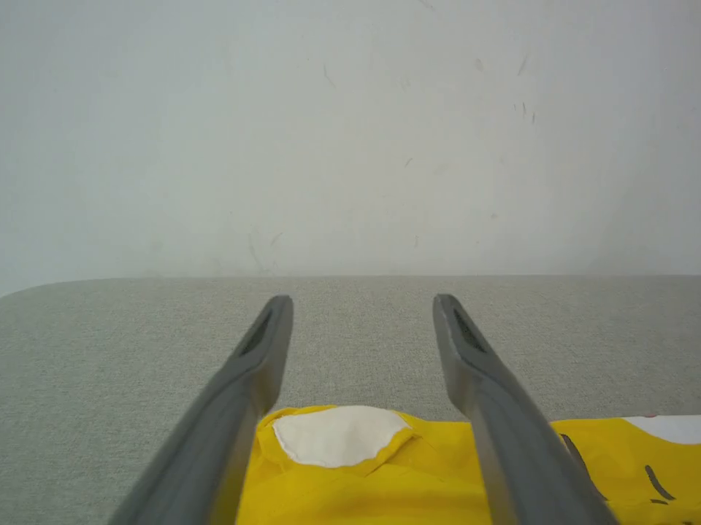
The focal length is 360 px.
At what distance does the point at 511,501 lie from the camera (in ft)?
0.183

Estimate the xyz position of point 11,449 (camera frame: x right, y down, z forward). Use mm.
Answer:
(-215, 119, 235)

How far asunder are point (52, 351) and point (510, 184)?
0.597m

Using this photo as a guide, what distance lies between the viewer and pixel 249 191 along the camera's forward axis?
54.7 centimetres

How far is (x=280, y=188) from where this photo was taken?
0.547m

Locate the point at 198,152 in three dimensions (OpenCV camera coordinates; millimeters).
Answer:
(-212, -154, 515)

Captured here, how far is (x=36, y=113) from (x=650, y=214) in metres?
0.958

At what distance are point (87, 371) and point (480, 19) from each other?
1.877ft

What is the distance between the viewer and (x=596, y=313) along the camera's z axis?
0.380 metres

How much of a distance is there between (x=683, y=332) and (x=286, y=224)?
20.52 inches

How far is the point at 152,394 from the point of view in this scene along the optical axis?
275mm

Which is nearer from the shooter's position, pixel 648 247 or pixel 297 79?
pixel 297 79

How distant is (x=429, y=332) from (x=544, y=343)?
0.351ft

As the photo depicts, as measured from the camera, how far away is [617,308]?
1.286 feet

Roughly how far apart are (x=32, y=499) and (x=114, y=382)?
0.090 metres

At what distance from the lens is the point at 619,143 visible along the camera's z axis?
531 mm

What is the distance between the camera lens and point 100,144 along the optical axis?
505 millimetres

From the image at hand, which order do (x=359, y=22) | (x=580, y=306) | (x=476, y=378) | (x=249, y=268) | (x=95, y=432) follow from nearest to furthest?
(x=476, y=378) < (x=95, y=432) < (x=580, y=306) < (x=359, y=22) < (x=249, y=268)

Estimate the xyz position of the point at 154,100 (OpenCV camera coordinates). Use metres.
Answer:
(-0.256, -0.213, 0.481)

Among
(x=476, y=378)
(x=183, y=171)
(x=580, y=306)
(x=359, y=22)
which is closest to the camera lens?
(x=476, y=378)

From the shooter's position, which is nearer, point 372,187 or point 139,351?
point 139,351

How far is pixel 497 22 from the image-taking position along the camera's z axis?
44.7cm

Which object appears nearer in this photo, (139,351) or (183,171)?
(139,351)
